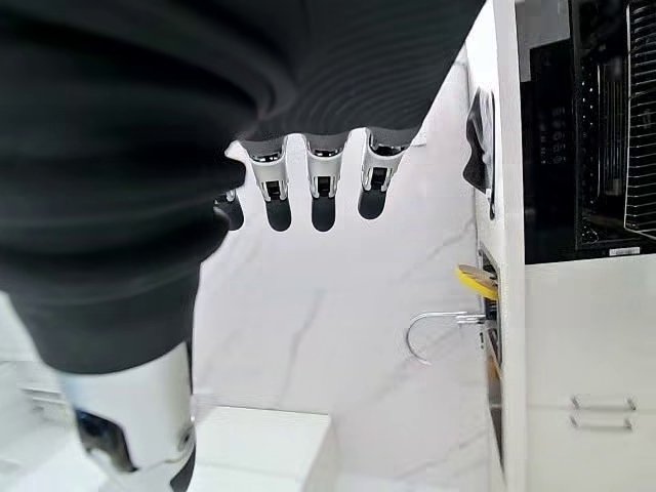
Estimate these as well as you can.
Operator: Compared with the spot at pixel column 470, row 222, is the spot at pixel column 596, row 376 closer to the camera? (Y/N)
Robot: Y
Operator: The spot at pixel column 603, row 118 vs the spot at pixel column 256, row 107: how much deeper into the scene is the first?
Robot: 599 mm
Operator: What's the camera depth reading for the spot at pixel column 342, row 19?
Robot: 64 mm
